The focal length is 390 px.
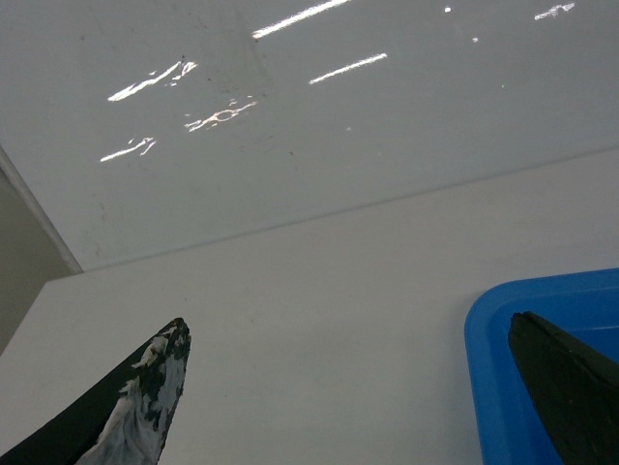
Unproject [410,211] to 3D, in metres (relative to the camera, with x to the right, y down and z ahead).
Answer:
(0.089, -0.027, 0.365)

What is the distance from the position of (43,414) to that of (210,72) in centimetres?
38.5

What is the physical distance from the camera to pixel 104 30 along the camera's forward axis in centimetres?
38.1

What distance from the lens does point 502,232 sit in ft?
1.016

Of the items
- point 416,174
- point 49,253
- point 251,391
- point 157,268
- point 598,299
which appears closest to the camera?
point 598,299

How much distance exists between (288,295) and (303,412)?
0.356ft

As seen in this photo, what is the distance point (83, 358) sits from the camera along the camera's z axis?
42.2 cm

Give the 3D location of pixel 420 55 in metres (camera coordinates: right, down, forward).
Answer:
(0.090, -0.159, 0.332)

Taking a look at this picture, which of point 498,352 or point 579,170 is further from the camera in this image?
point 579,170

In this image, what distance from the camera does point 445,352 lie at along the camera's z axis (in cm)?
26.4

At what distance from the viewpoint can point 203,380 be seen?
13.28 inches

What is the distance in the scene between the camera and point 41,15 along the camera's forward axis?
387mm

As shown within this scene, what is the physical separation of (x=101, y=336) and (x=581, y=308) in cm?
45.5

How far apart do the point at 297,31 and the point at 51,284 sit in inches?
19.03

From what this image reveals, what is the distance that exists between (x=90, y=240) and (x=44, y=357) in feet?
0.508

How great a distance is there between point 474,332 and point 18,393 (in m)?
0.481

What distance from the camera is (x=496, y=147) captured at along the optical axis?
1.153ft

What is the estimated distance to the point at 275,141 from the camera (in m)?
0.398

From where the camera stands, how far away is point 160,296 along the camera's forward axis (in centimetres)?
43.6

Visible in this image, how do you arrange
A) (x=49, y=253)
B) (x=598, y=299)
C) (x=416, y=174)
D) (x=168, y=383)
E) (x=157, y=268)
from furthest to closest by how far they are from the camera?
(x=49, y=253) > (x=157, y=268) > (x=416, y=174) > (x=598, y=299) > (x=168, y=383)

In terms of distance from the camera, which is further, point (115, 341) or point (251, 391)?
point (115, 341)

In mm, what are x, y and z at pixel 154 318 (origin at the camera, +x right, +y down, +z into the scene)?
(-175, 85, 417)

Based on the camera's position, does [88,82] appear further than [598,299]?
Yes
